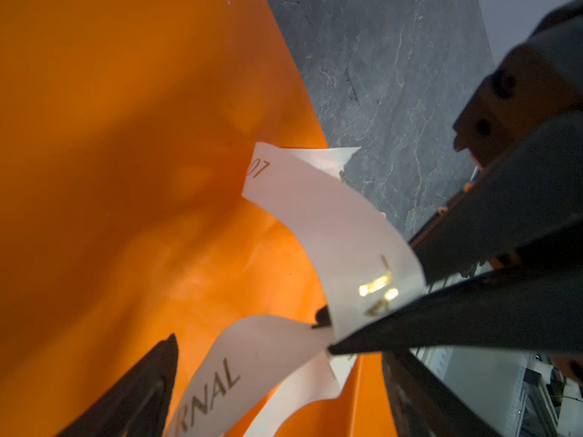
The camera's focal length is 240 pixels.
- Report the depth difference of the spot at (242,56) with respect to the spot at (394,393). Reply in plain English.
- Depth-wise, the spot at (242,56) exceeds the spot at (394,393) by 5.2 cm.
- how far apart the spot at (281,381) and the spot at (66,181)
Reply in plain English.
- Straight-line distance, the spot at (281,381) to the spot at (66,181): 10.7 cm.
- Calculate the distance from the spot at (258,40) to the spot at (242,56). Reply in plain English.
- Between the spot at (258,40) and the spot at (242,56), the distance is 1.8 cm.
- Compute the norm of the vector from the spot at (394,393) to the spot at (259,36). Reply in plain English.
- The vector from the spot at (394,393) to the spot at (259,36) has a length of 18.1 cm.
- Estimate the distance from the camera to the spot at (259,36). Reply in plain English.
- The spot at (259,36) sits 14.9 cm from the camera.
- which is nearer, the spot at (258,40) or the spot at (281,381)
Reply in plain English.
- Of the spot at (258,40) and the spot at (281,381), the shallower in depth is the spot at (281,381).
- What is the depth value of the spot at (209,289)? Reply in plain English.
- The spot at (209,289) appears at a camera distance of 14.0 cm.
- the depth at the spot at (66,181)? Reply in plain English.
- The camera is separated from the spot at (66,181) by 9.2 cm.
